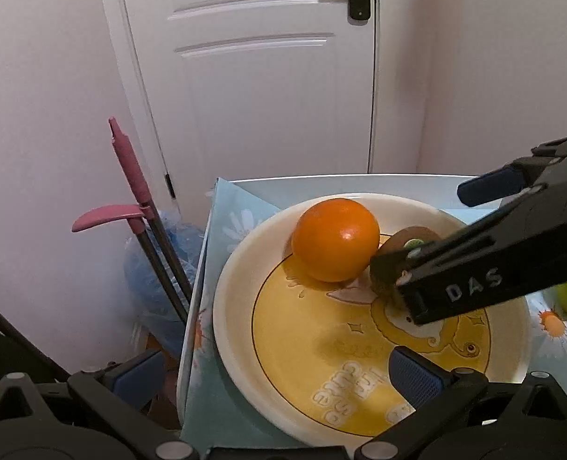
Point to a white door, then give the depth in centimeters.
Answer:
(272, 66), 103.2 centimeters

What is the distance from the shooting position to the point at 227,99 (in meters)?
1.102

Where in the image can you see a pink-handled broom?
[128, 168]

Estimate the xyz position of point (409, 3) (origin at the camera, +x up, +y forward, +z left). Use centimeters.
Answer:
(72.4, 87.1, -39.0)

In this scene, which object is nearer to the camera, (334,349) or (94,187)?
(334,349)

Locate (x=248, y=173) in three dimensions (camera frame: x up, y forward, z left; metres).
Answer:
(0.215, 1.296, 0.129)

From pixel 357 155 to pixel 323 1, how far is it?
1.900ft

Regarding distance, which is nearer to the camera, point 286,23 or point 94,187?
point 94,187

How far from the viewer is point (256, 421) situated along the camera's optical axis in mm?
175

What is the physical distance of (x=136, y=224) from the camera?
0.435 m

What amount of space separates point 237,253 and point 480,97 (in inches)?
32.43

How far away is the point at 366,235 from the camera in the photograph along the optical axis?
0.221m

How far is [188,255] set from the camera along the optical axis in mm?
813

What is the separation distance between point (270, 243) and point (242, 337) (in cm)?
7.7

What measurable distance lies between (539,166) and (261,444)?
0.223 meters

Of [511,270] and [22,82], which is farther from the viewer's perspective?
[22,82]

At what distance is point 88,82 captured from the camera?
80.4 cm

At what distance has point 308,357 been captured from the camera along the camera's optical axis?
201mm

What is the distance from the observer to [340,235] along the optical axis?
0.216 metres
